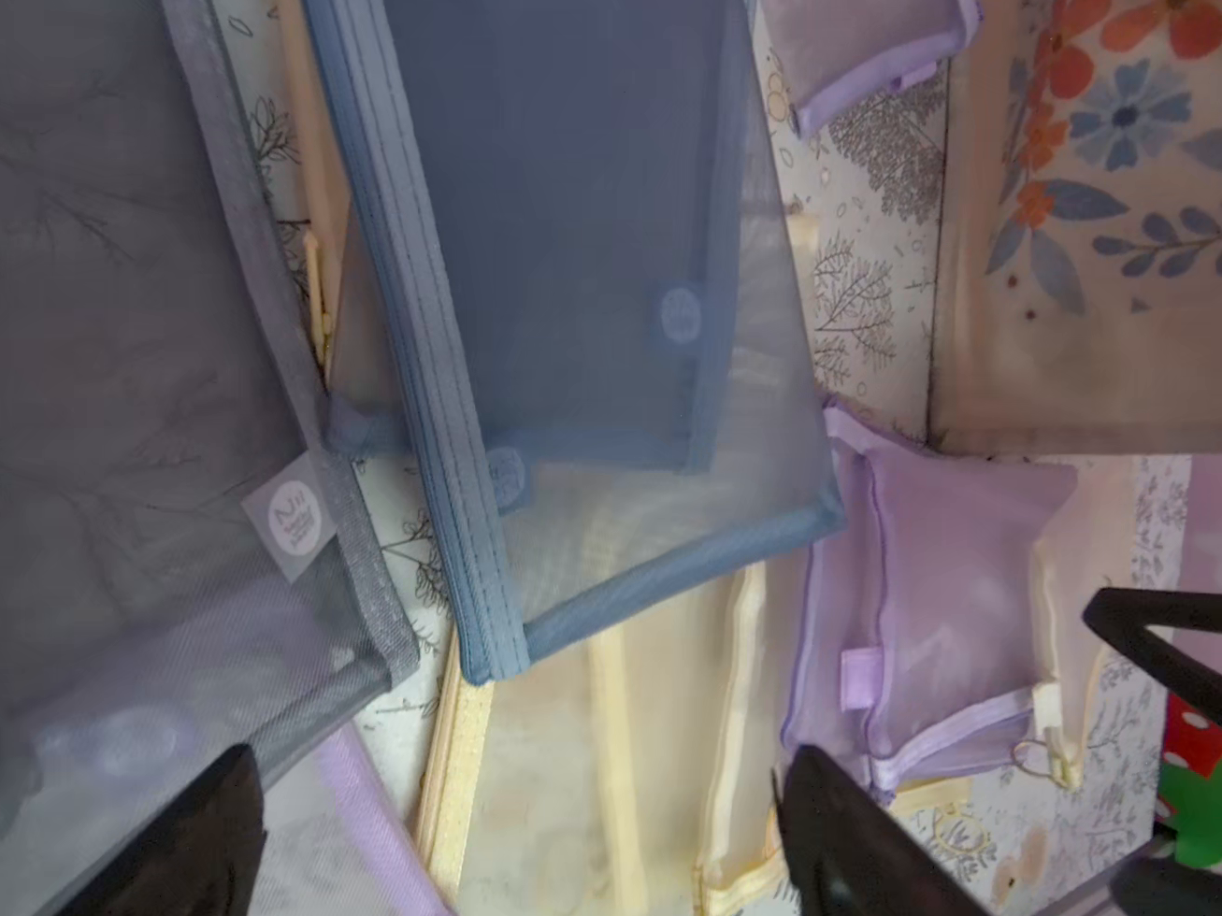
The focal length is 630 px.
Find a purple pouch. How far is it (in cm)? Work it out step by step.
Pixel: (917, 665)
Edge pixels: (889, 792), (948, 459)
Size in the image = √((948 - 889)² + (792 - 459)²) = 338 px
Physical size ≈ 12.9 cm
Distance from the camera = focal length × physical size / size in the image = 630 × 12.9 / 338 = 24.0 cm
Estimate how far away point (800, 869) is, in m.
0.086
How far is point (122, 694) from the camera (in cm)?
14.1
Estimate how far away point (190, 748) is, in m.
0.148
